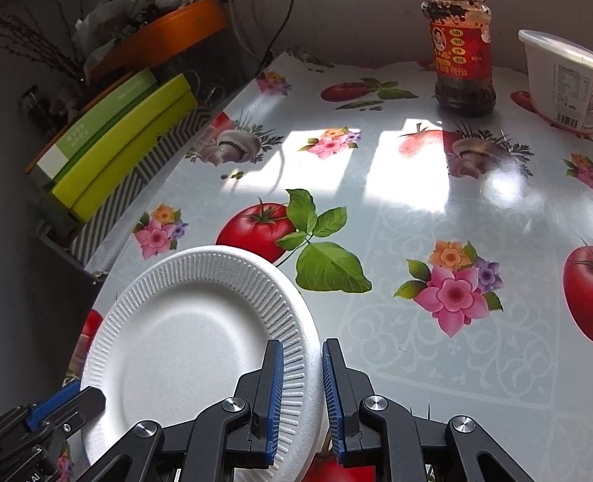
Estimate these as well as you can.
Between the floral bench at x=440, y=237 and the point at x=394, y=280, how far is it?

Around 1.6 inches

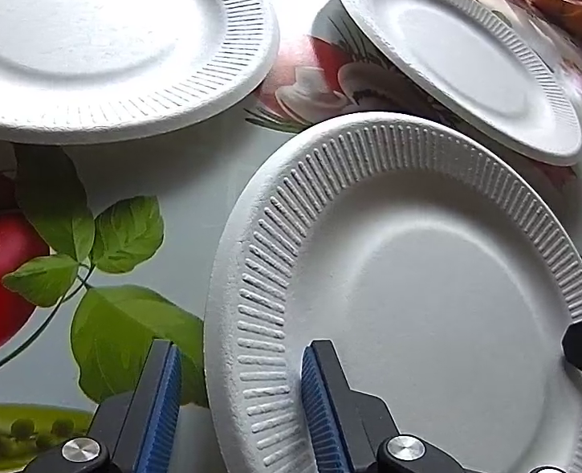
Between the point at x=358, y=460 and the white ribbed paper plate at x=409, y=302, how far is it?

Around 3.4 inches

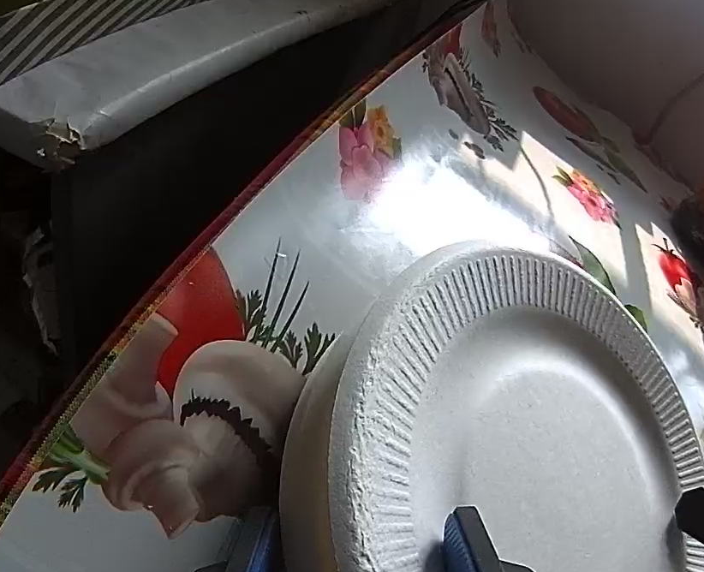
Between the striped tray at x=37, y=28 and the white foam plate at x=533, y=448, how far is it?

Around 10.3 inches

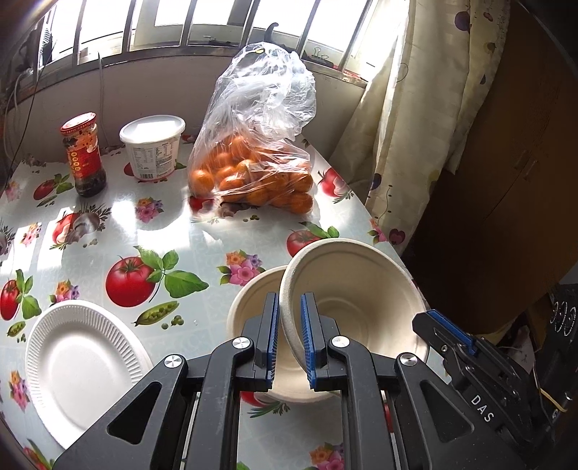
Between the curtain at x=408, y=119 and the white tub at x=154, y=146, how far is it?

Around 19.0 inches

